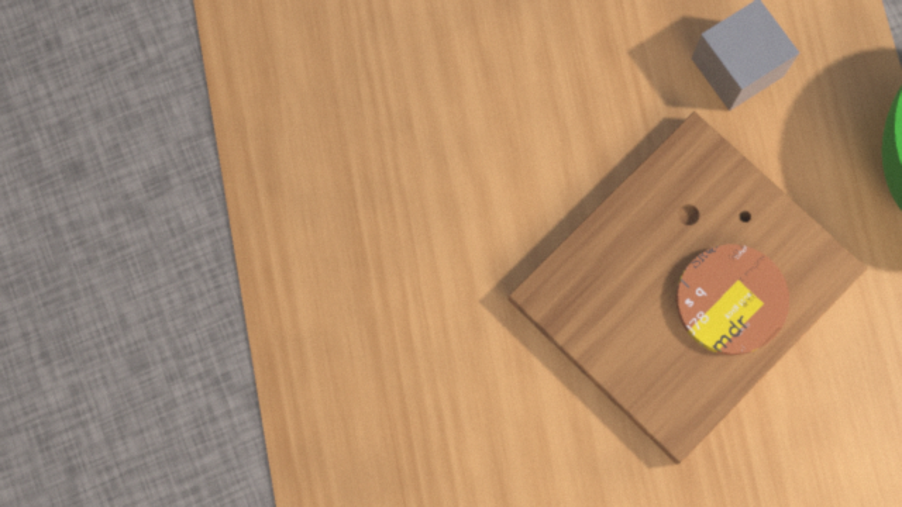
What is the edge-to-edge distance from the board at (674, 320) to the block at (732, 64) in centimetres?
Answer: About 1.4 centimeters.
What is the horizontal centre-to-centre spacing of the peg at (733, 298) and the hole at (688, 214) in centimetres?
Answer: About 3.9 centimeters.
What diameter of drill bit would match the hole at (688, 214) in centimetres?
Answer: About 0.9 centimeters.
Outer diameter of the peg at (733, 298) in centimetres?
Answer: About 4.4 centimeters.
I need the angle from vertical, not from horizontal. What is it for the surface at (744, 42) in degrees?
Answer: About 90°.
